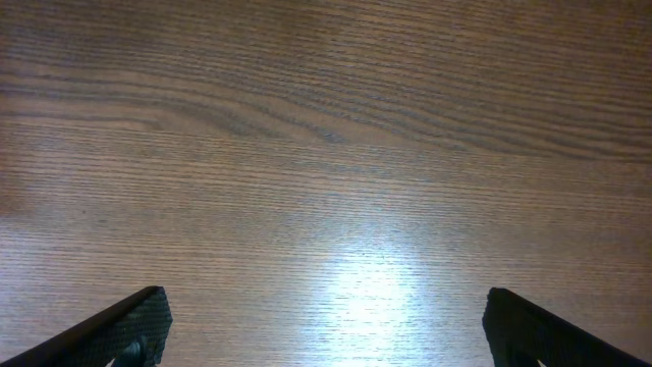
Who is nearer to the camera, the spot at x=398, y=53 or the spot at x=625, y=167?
spot at x=398, y=53

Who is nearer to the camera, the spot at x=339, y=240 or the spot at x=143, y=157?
spot at x=143, y=157

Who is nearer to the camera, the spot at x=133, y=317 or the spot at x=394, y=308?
spot at x=133, y=317

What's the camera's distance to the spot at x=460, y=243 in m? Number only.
0.216

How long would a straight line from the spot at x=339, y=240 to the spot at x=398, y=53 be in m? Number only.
0.113

